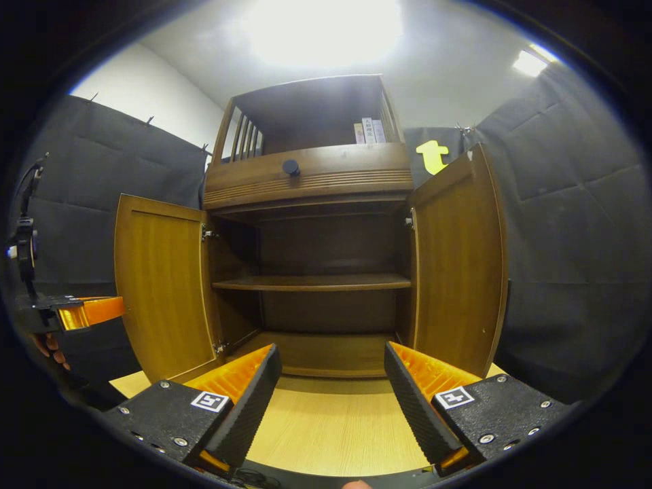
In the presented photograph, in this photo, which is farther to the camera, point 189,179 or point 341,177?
point 189,179

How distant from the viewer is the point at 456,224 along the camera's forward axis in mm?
290

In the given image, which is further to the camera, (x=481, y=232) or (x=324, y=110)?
(x=324, y=110)

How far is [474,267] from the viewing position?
242 millimetres

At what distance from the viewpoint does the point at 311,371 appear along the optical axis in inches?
19.83

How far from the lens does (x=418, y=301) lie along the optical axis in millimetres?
450

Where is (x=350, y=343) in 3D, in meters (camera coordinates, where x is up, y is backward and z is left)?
(-0.399, -0.695, -0.086)

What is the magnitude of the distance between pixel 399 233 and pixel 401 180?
0.230m

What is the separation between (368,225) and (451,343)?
1.927 ft

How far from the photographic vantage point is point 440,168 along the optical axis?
114.8 centimetres

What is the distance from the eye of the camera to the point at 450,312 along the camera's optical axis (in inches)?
11.95

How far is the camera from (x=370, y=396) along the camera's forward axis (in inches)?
18.81

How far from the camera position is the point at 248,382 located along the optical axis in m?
0.093

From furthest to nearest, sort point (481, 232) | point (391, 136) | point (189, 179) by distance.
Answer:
1. point (189, 179)
2. point (391, 136)
3. point (481, 232)

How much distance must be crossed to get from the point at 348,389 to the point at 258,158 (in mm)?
785

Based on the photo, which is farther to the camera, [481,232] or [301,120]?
[301,120]

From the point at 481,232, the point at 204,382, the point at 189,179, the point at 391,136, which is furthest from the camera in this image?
the point at 189,179

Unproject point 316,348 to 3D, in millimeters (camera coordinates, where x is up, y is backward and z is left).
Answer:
(-404, -668, 36)

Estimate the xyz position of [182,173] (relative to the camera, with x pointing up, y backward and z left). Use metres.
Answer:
(0.450, -0.957, 0.796)

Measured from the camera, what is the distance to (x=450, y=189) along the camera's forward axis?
0.291 metres

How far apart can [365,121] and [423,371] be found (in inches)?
36.47

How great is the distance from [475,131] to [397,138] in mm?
918

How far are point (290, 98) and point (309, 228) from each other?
0.595 metres
